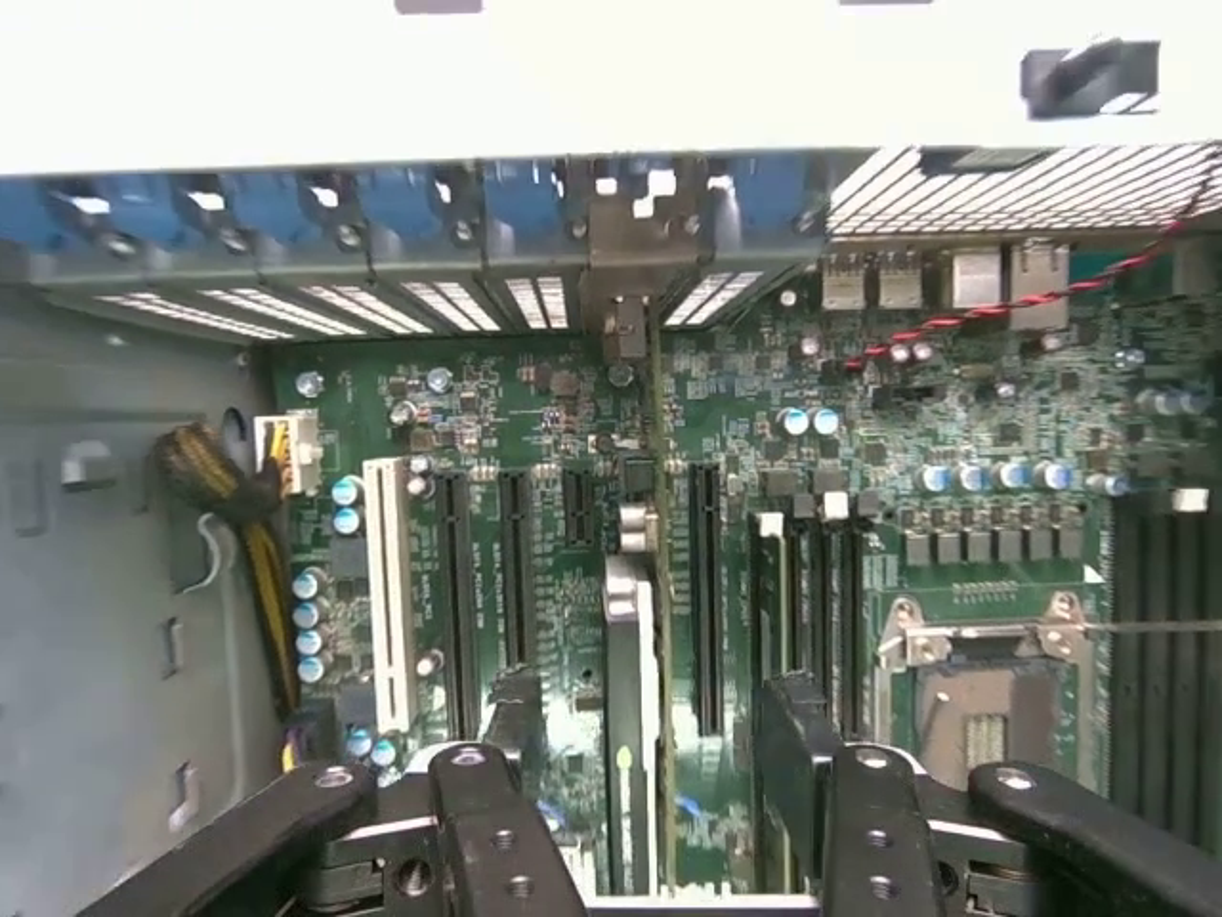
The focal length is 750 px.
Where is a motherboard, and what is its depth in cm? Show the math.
Pixel: (718, 514)
Edges: (294, 621), (1113, 556)
Apparent size = √((1113 − 294)² + (621 − 556)²) = 822 px
Physical size ≈ 27.2 cm
Distance from the camera = focal length × physical size ÷ apparent size = 750 × 27.2 ÷ 822 = 24.8 cm
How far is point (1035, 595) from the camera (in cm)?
25.2
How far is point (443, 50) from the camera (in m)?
0.091
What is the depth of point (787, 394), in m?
0.246
